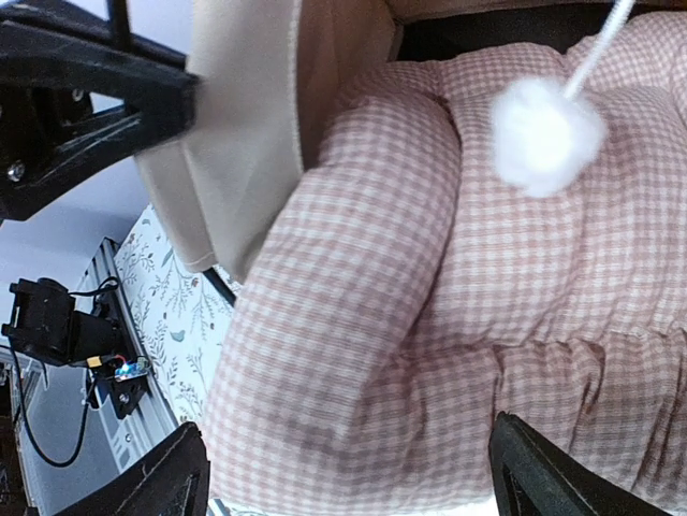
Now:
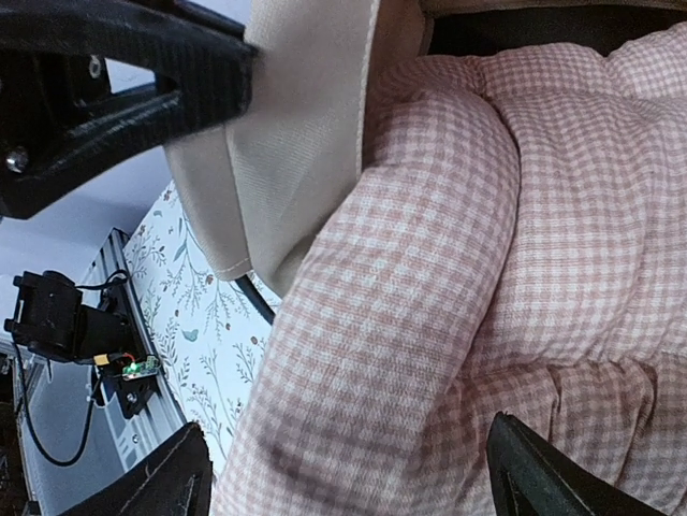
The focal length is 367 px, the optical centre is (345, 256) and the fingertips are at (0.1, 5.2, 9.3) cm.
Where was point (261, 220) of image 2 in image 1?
[219, 218]
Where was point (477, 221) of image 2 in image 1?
[408, 212]
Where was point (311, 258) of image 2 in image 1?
[264, 250]
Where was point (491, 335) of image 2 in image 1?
[431, 317]
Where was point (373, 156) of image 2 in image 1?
[317, 158]
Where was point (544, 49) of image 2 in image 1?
[501, 50]
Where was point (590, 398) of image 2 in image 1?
[534, 375]
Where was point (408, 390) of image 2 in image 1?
[345, 362]
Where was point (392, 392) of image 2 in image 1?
[331, 364]
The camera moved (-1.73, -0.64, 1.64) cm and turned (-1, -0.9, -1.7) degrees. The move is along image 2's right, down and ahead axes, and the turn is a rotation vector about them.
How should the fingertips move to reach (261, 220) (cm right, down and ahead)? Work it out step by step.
In image 1: (219, 218)
Lens distortion: too large to triangulate
Depth by eye ~ 11.0 cm
Right of the camera = (x - centre x) * depth / focal length = (261 - 345) * 11.0 / 367 = -2.5 cm
Down from the camera = (y - centre y) * depth / focal length = (220 - 256) * 11.0 / 367 = -1.1 cm
From the fingertips = (right, down, depth) - fingertips = (-2.5, -1.1, 11.0) - (0.1, 5.2, 9.3) = (-2.6, -6.3, 1.7) cm
Is that point where the fingertips would close? no
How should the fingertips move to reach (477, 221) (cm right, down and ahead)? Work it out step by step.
In image 1: (408, 212)
Lens distortion: small
Without the rotation = (408, 212) rotated by (1, 0.9, 1.7) degrees = (415, 207)
Parallax in x = 415 - 477 = -62 px
Pixels from centre = 415 - 345 = 70 px
Depth = (focal length * move right - pixels from centre * move ahead) / parallax = (367 * (-1.73) - 70 * 1.64) / (-62) = (-634.91 - 114.8) / (-62) = -749.71 / (-62) = 12.1 cm
Right of the camera ~ 4.6 cm
Down from the camera ~ -1.2 cm
From the fingertips = (right, down, depth) - fingertips = (4.6, -1.2, 12.1) - (0.1, 5.2, 9.3) = (4.5, -6.4, 2.8) cm
Is that point where the fingertips would close? no
